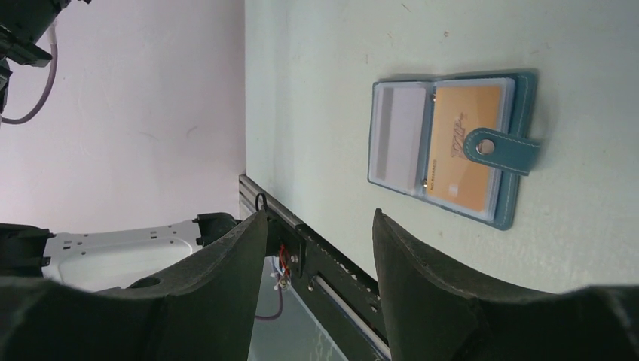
**Given the gripper's current pointing direction, how far ahead of the fingertips is the tan card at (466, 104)? In m, please. Leave out the unit.**
0.103

**do i go right to grab the tan card?**
yes

